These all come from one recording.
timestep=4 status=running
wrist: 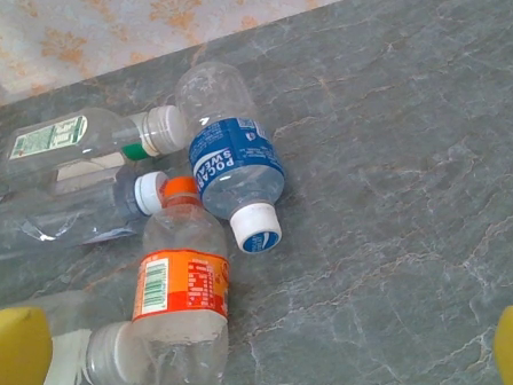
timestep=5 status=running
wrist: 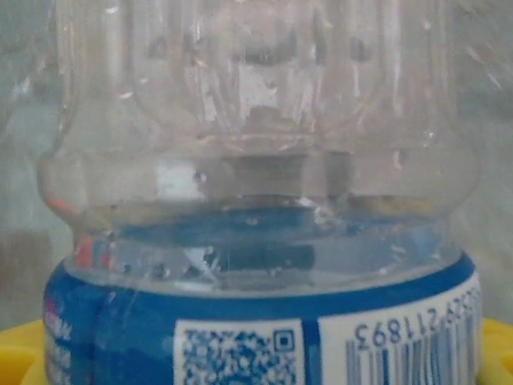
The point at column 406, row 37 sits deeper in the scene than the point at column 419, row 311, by 54 mm.
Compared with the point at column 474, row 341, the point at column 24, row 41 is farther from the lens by 57 mm.
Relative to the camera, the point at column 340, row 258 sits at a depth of 59 mm.
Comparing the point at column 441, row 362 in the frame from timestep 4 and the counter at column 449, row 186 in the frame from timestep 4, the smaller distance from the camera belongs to the point at column 441, row 362 in the frame from timestep 4.
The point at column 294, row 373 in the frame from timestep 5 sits 52 mm from the camera.
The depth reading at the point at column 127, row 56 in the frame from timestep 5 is 118 mm.
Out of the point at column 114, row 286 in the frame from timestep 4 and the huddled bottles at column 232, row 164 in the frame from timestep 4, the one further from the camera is the point at column 114, row 286 in the frame from timestep 4.
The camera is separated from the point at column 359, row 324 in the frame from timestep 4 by 281 mm.
